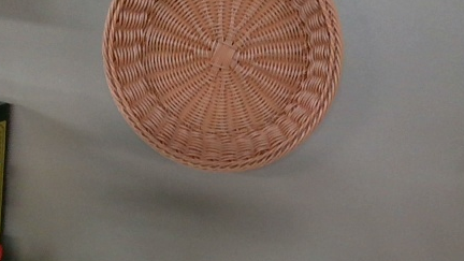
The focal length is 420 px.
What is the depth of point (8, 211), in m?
0.619
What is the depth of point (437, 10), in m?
0.543
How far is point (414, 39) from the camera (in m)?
0.552
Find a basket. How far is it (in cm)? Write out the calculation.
Location: (222, 35)
Endpoints: (103, 48), (342, 48)
Span in the image = 342 − 103 = 239 px
Physical span ≈ 29.0 cm
Distance = focal length × physical span ÷ span in the image = 420 × 29.0 ÷ 239 = 51.0 cm
